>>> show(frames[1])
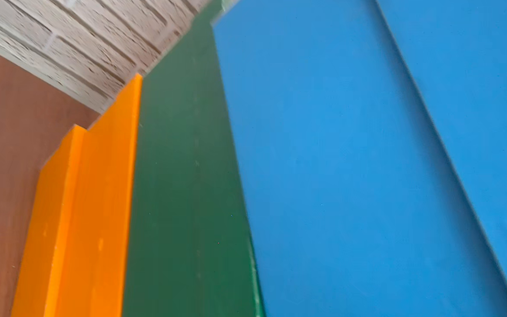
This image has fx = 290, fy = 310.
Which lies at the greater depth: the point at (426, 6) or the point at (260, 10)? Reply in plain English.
The point at (260, 10), by depth.

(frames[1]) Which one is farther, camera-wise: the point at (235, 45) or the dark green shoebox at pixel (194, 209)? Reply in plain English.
I think the point at (235, 45).

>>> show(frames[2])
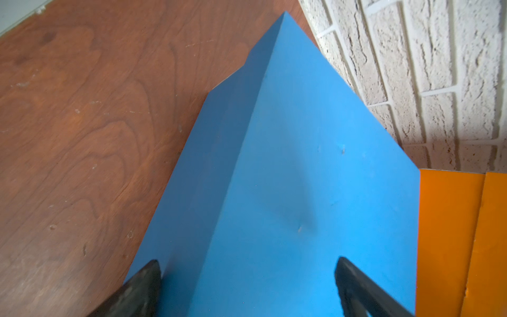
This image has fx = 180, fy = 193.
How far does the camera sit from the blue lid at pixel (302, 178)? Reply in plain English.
About 112 millimetres from the camera.

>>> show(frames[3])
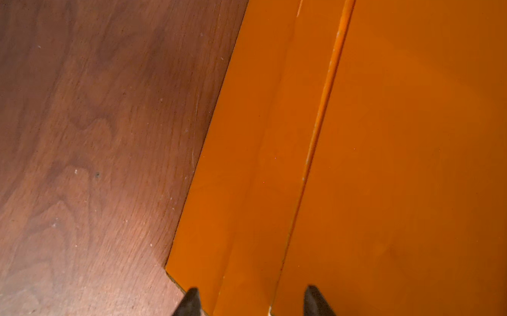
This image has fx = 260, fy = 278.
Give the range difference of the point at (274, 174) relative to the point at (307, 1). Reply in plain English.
I'd say -31 millimetres.

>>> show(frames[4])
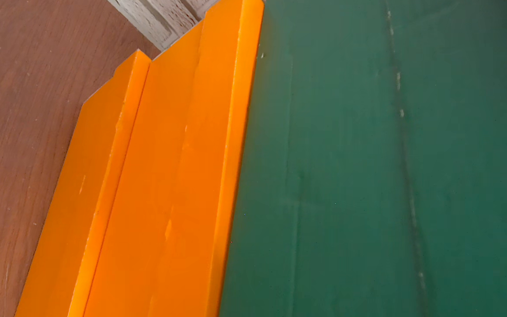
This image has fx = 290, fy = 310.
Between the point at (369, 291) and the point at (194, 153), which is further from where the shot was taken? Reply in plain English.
My answer is the point at (194, 153).

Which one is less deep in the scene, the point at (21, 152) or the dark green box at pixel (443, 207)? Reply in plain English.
The dark green box at pixel (443, 207) is the nearer one.

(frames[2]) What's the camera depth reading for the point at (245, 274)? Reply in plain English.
Depth: 88 millimetres.

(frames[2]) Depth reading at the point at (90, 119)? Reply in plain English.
160 millimetres.

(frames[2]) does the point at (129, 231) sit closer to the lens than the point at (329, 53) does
yes

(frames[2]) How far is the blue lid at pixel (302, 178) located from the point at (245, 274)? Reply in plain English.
Roughly 60 millimetres in a straight line.

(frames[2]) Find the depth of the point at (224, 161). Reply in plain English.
It's roughly 99 millimetres from the lens.

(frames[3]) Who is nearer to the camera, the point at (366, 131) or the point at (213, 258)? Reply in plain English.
The point at (366, 131) is nearer the lens.

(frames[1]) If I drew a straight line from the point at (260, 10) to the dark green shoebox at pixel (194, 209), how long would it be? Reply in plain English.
About 129 millimetres.

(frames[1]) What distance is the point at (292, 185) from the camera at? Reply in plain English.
Depth: 146 millimetres.

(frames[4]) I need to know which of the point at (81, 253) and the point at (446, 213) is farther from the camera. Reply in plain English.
The point at (81, 253) is farther.

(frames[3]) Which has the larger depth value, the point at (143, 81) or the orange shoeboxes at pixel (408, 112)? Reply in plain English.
It would be the point at (143, 81).

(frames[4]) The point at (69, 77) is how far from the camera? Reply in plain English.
339 millimetres from the camera.

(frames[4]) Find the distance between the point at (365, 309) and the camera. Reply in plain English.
88 millimetres, roughly.

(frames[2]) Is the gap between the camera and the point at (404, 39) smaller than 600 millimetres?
yes

